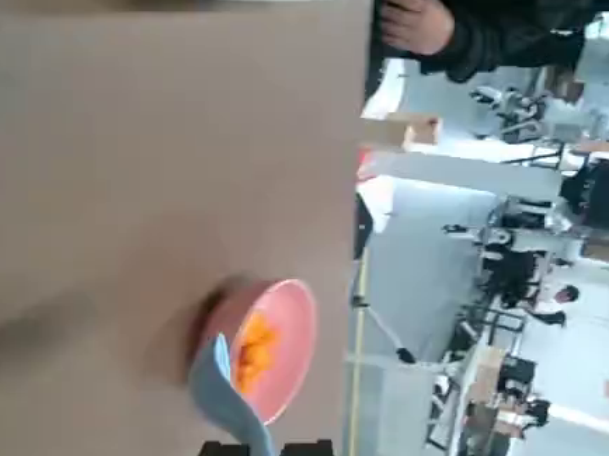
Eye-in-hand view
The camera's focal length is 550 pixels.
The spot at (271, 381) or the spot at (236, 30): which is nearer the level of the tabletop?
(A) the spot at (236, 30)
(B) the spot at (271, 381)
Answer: A
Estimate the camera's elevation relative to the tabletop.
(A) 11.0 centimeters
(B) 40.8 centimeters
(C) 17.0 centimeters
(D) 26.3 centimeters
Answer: D
